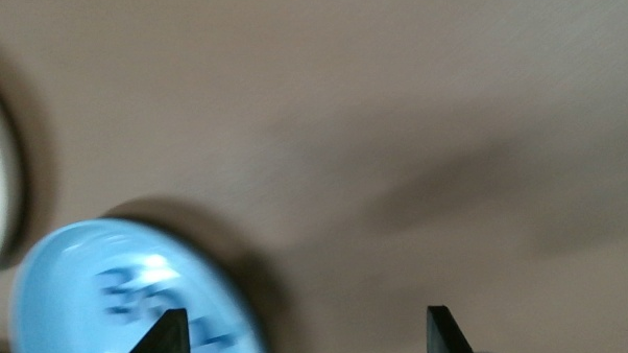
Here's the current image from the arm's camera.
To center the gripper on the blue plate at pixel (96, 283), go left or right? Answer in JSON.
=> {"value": "left"}
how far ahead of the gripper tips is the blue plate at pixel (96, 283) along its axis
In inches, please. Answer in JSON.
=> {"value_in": 4.2}
